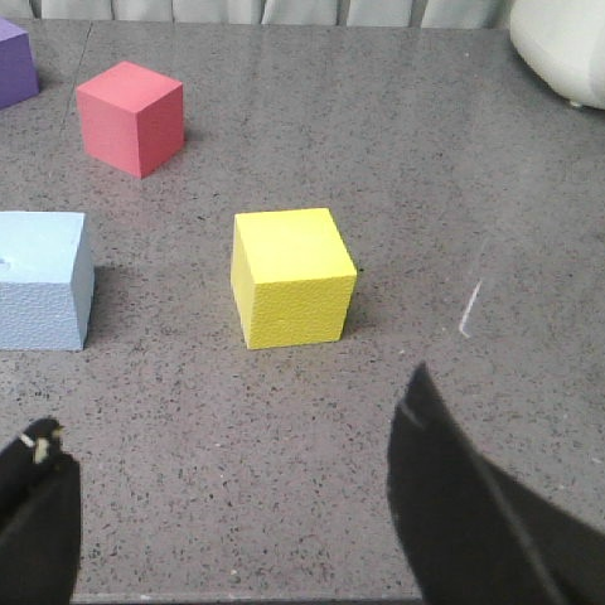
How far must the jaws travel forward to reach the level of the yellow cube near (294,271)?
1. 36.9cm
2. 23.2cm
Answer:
2
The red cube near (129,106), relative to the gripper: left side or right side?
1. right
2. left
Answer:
2
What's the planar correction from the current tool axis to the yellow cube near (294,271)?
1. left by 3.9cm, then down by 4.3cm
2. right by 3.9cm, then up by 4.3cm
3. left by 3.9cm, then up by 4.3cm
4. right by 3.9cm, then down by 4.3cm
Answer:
4
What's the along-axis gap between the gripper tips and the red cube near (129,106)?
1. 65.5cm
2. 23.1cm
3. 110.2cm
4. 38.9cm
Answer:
4
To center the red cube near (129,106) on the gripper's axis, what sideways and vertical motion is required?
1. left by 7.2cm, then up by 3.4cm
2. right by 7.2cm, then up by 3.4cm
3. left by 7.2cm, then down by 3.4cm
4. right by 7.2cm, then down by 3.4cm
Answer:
1
